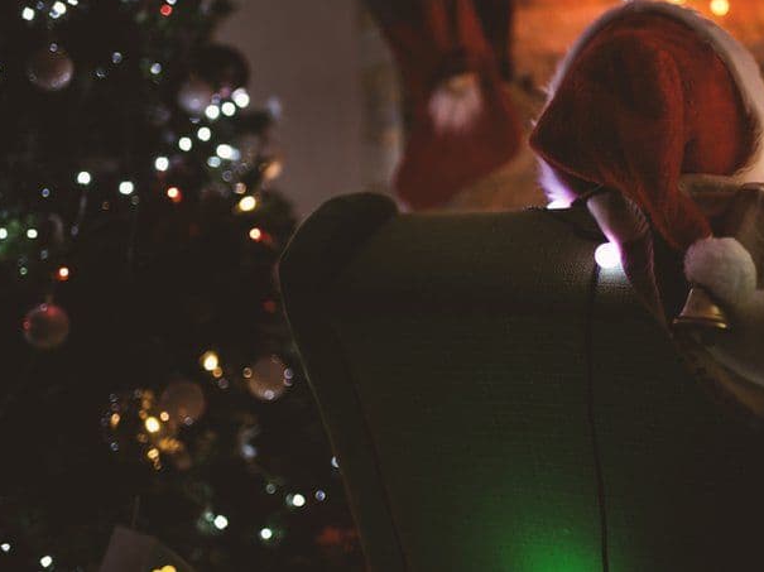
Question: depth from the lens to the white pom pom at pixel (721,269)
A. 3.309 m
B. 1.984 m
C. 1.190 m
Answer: C

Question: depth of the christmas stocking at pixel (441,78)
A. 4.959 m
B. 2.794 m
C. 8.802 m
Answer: B

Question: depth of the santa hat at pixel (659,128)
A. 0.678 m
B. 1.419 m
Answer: B

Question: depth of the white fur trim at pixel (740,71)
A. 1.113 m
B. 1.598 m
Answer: B

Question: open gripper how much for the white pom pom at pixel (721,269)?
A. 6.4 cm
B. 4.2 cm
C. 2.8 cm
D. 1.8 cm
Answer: A

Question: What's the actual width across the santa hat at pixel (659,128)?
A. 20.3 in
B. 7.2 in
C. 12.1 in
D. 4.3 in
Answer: C

